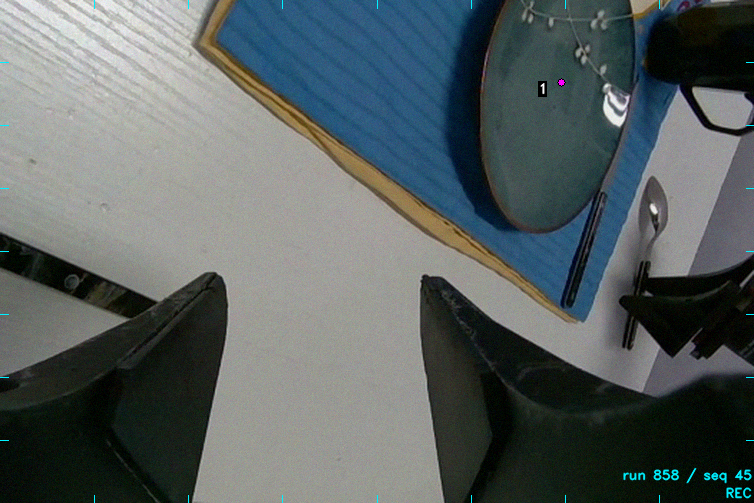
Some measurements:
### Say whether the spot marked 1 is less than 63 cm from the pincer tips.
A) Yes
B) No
A) Yes

